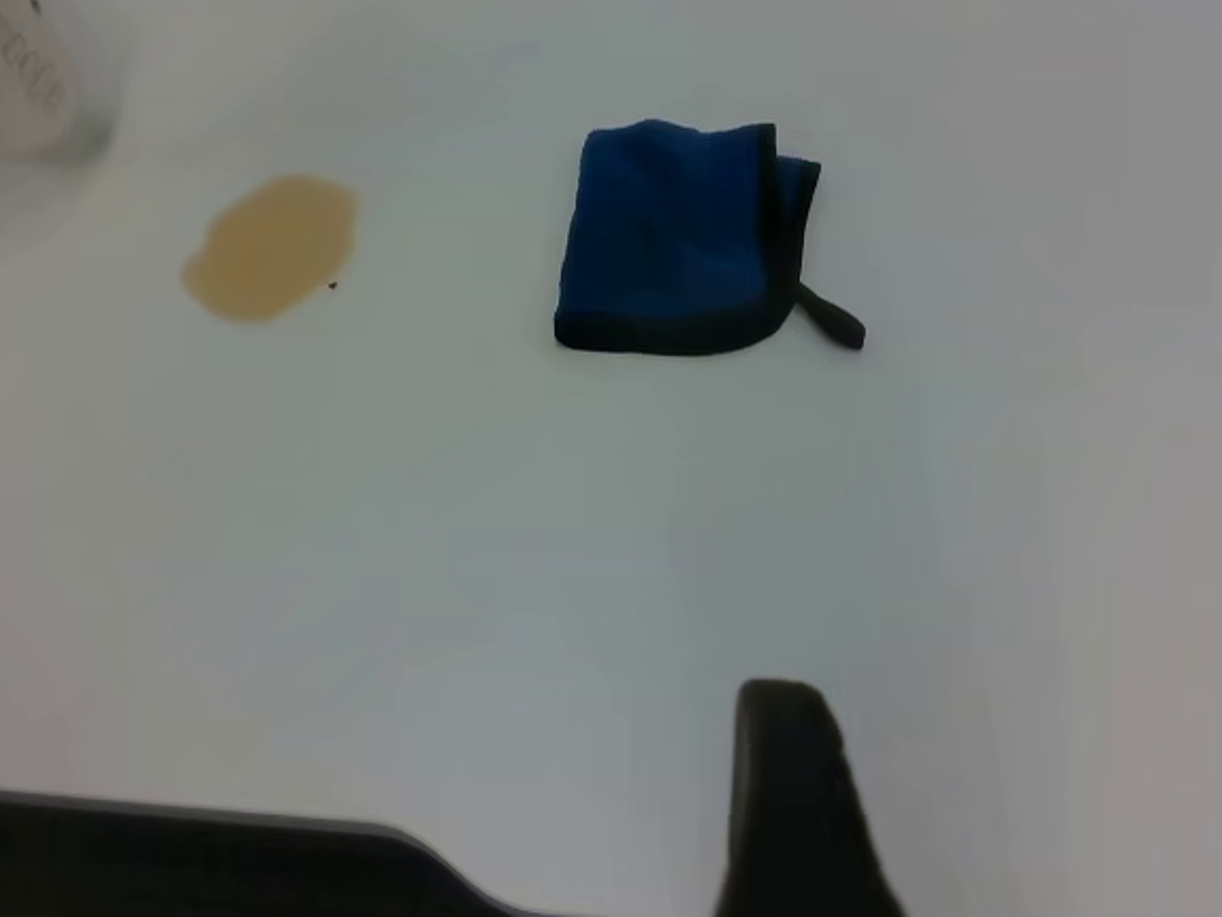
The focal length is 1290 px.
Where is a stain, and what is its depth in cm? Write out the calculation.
Position in the image: (280, 244)
Endpoints: (189, 292), (354, 207)
Span in the image = sqrt((354 - 189)^2 + (292 - 207)^2) = 186 px
Actual span: about 8.9 cm
Distance = focal length * actual span / span in the image = 1290 * 8.9 / 186 = 61.7 cm
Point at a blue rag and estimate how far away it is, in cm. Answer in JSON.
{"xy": [689, 218], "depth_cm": 59.6}
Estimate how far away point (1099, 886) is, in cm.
44.2
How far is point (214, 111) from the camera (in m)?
0.67
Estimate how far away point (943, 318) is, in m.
0.57
